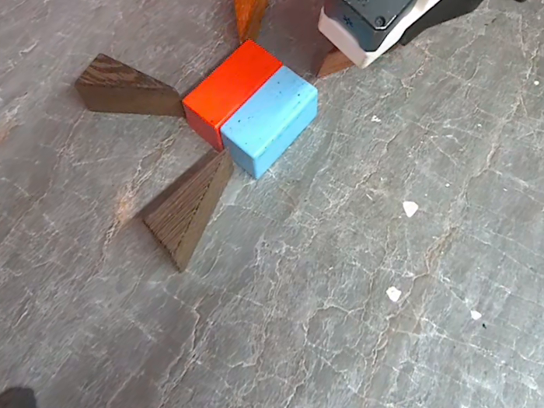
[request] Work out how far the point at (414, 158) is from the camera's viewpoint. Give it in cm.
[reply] 32.1 centimeters.
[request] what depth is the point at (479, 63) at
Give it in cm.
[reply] 34.4 centimeters.
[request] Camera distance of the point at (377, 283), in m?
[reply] 0.296 meters.
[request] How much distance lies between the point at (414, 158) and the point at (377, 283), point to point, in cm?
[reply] 7.7 centimeters.
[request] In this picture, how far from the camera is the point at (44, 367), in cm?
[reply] 29.0 centimeters.
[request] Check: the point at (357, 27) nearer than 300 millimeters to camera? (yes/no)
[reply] Yes.
